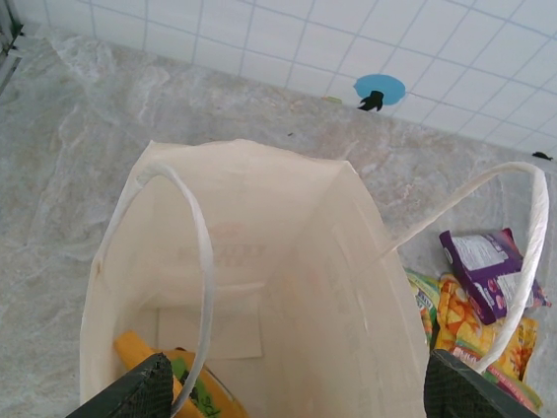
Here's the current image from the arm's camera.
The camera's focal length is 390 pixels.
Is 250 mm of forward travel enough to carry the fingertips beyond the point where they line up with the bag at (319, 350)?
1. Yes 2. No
1
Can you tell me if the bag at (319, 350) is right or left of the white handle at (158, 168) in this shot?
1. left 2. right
2
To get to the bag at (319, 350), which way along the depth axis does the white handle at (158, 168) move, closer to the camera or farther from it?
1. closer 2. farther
2
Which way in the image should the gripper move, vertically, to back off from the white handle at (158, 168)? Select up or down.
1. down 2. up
1
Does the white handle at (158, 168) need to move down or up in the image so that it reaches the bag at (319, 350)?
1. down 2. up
1
